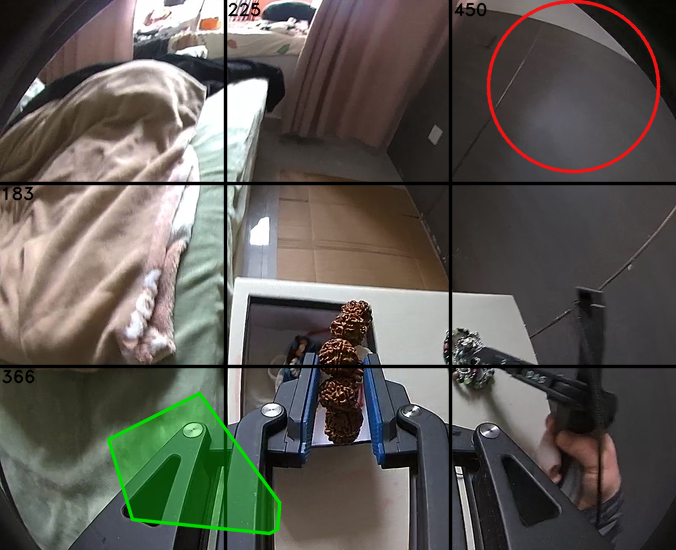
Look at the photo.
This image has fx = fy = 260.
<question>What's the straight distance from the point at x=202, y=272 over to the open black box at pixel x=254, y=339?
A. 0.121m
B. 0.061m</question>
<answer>A</answer>
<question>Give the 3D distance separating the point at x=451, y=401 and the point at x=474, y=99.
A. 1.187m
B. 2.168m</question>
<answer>A</answer>
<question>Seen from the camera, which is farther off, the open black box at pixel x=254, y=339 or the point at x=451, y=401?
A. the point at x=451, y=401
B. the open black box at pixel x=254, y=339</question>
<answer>A</answer>
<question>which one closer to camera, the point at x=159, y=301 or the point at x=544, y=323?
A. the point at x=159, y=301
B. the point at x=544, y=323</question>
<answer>A</answer>
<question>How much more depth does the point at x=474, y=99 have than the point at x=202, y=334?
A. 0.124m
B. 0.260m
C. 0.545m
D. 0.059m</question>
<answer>C</answer>
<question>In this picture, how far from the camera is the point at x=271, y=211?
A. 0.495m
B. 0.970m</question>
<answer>B</answer>
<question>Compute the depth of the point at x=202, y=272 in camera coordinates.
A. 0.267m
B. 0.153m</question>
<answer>A</answer>
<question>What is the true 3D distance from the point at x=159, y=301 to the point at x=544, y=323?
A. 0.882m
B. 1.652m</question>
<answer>A</answer>
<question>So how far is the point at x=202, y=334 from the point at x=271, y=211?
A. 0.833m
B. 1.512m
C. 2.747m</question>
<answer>A</answer>
